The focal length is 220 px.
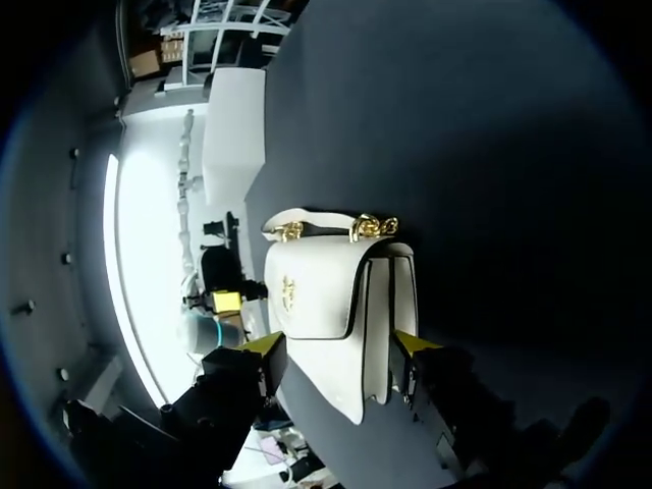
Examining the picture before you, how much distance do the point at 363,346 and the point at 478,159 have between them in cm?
12.4

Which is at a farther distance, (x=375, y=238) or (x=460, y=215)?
(x=375, y=238)

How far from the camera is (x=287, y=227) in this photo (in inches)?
10.54

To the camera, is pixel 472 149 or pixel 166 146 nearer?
pixel 472 149

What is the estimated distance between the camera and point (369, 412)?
0.690 ft

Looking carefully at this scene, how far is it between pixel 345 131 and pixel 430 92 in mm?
98

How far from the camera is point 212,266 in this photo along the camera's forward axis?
33.8 cm

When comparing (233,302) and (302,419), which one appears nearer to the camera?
(233,302)

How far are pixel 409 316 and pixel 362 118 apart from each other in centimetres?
16.6

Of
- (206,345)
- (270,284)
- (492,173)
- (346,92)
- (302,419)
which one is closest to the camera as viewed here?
(492,173)

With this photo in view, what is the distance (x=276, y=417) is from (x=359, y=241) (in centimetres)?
301.2

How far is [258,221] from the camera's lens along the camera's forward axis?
0.534 m

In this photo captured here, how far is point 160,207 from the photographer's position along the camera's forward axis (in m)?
2.074

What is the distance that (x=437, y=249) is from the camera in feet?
0.410

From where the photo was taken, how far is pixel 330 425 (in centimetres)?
33.3

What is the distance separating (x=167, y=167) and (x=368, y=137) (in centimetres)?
316.6

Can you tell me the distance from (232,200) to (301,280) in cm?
64.1

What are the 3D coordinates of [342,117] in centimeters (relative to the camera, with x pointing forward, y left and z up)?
(18.5, -0.6, 13.4)

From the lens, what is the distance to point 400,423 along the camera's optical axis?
0.163 meters

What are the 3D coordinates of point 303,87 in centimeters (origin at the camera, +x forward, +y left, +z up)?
(24.7, 4.9, 24.4)

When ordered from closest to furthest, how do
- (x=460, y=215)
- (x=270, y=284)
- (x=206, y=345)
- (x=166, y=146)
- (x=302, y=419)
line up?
(x=460, y=215) < (x=270, y=284) < (x=206, y=345) < (x=302, y=419) < (x=166, y=146)

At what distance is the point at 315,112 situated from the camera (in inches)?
8.99

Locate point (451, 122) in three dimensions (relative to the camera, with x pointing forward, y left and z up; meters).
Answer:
(0.098, -0.069, 0.078)
